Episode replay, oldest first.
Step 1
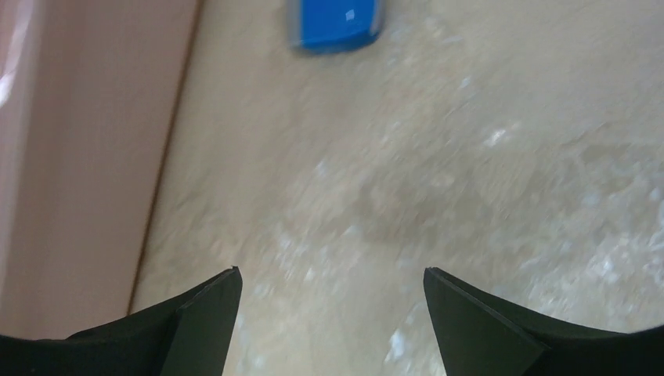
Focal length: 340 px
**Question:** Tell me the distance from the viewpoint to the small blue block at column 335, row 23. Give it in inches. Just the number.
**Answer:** 7.4

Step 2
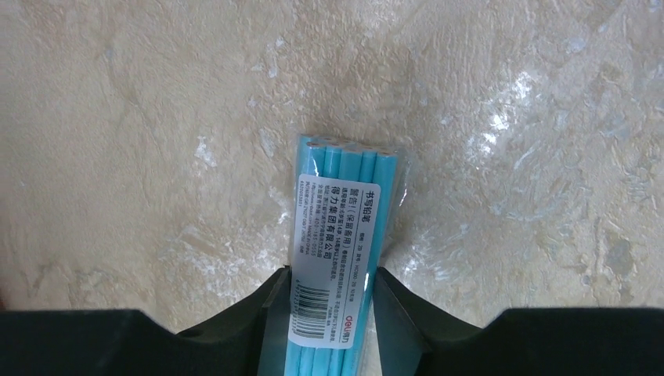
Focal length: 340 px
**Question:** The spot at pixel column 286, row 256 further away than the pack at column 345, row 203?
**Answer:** yep

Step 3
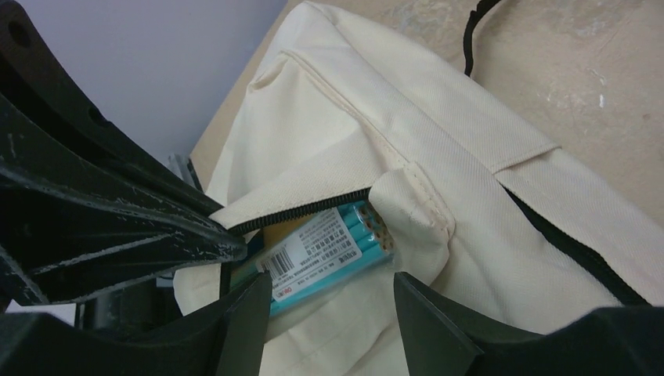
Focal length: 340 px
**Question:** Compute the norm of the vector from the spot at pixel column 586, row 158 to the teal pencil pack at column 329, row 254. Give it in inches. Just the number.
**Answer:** 7.4

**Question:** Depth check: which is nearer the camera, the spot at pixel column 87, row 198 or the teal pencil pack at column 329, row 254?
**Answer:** spot at pixel column 87, row 198

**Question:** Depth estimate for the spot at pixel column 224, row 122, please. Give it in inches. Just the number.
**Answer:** 21.1

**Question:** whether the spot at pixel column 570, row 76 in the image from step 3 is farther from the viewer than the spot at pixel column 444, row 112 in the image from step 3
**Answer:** yep

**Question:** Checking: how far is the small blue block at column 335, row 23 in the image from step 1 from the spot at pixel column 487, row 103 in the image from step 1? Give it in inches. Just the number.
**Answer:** 3.7

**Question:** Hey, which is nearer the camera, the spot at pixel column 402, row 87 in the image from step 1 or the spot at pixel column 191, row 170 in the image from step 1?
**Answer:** spot at pixel column 402, row 87 in the image from step 1

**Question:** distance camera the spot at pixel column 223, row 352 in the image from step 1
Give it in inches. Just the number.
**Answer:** 4.7

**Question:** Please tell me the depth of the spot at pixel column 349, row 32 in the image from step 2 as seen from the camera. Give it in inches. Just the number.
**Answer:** 4.9

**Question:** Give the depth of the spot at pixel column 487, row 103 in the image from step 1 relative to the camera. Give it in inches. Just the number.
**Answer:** 7.2

